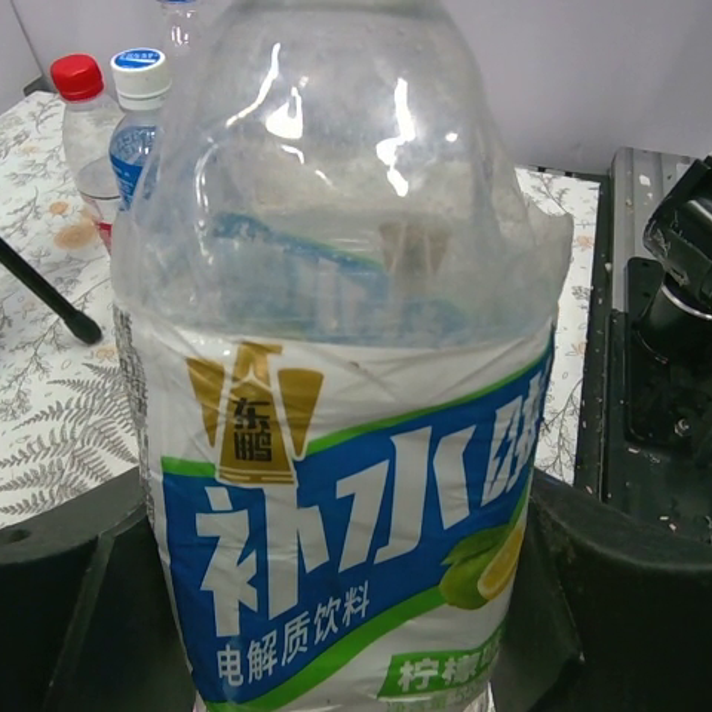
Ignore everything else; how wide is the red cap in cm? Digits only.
3.0
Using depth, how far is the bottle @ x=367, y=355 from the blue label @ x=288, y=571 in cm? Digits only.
3.1
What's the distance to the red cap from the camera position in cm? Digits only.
38.3
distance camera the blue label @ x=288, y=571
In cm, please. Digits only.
7.6
